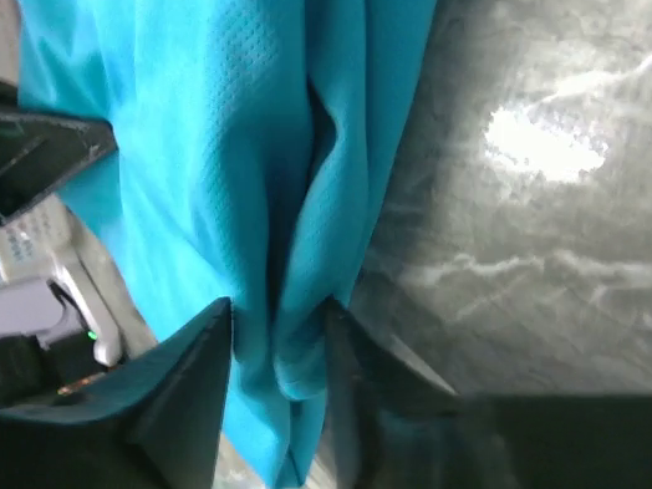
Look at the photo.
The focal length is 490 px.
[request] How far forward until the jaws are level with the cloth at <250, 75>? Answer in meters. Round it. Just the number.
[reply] 0.01
